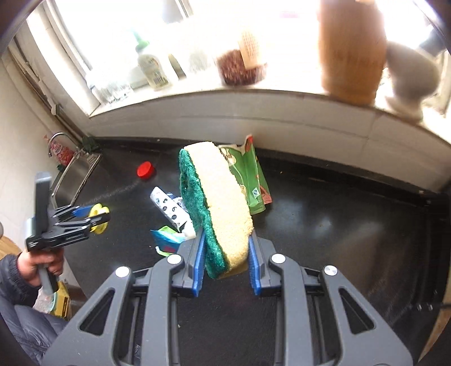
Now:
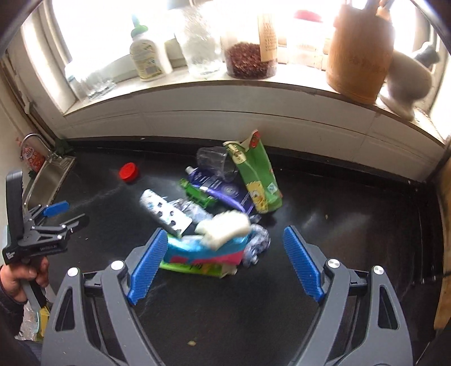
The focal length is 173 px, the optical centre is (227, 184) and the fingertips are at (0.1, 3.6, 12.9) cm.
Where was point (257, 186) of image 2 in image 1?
[242, 189]
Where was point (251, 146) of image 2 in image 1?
[246, 150]
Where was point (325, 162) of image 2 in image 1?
[325, 167]
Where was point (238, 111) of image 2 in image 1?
[234, 116]
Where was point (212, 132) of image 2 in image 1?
[215, 136]
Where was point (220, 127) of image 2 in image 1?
[221, 131]
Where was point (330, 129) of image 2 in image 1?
[327, 133]
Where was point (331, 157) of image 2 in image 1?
[332, 161]
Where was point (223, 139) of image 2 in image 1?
[226, 143]
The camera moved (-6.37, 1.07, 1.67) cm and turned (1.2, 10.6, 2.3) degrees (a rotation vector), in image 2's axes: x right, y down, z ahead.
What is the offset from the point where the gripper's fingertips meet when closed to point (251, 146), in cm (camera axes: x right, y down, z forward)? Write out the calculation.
Same point in image 1: (246, 150)
Lens distortion: small
With the camera's turn undone = (246, 150) rotated by (-1.2, -10.6, -2.3) degrees = (213, 154)
Disparity in x = 213 - 251 = -38 px
Pixels from centre = 213 - 227 = -14 px
Depth = (focal length × move right - pixels from centre × move ahead) / disparity = (173 × (-6.37) - (-14) × 1.67) / (-38) = (-1102.01 - (-23.38)) / (-38) = -1078.63 / (-38) = 28.4 cm
Right of the camera ≈ 4.1 cm
Down from the camera ≈ -6.3 cm
From the fingertips = (right, down, depth) - fingertips = (4.1, -6.3, 28.4) - (0.1, 3.6, 12.9) = (4.0, -9.9, 15.5) cm
Would the fingertips close on that exact spot? no
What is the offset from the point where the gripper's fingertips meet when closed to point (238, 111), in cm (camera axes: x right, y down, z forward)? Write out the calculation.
Same point in image 1: (234, 116)
Lens distortion: small
With the camera's turn undone = (234, 116) rotated by (-1.2, -10.6, -2.3) degrees = (199, 120)
Disparity in x = 199 - 238 = -39 px
Pixels from centre = 199 - 227 = -28 px
Depth = (focal length × move right - pixels from centre × move ahead) / disparity = (173 × (-6.37) - (-28) × 1.67) / (-39) = (-1102.01 - (-46.76)) / (-39) = -1055.25 / (-39) = 27.1 cm
Right of the camera ≈ 1.9 cm
Down from the camera ≈ -12.3 cm
From the fingertips = (right, down, depth) - fingertips = (1.9, -12.3, 27.1) - (0.1, 3.6, 12.9) = (1.8, -15.9, 14.2) cm
Would the fingertips close on that exact spot? no
